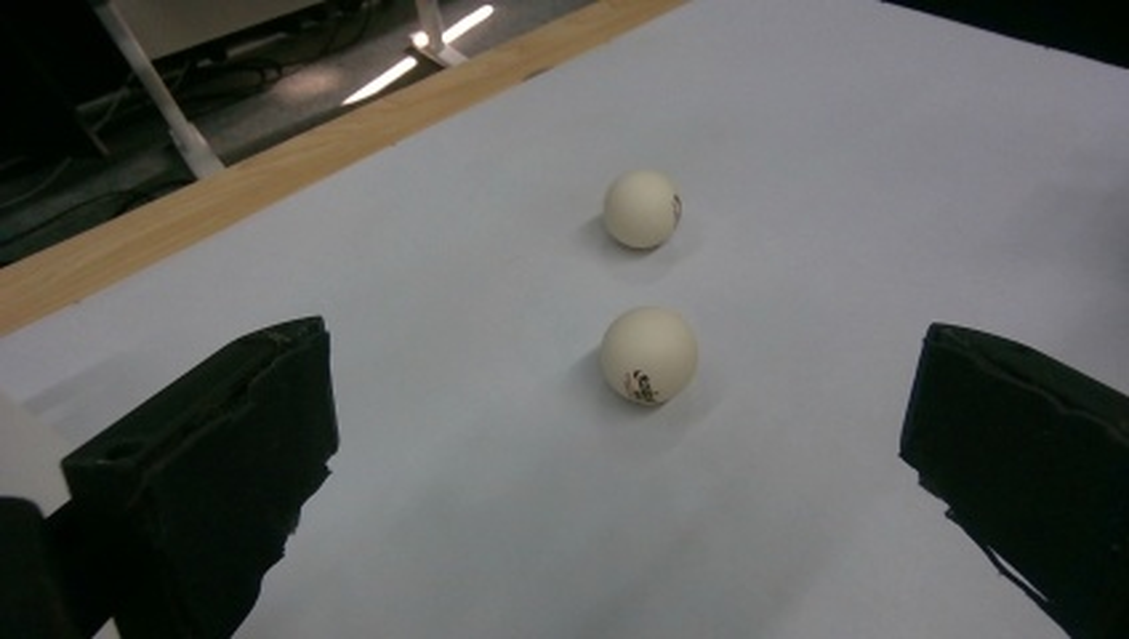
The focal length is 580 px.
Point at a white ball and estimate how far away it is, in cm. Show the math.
Location: (648, 350)
Edges: (600, 355), (696, 355)
Apparent span = 696 - 600 = 96 px
True span ~ 3.8 cm
Distance from the camera = focal length * true span / apparent span = 580 * 3.8 / 96 = 23.0 cm
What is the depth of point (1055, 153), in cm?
34.6
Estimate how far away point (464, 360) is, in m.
0.27
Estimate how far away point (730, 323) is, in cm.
27.6
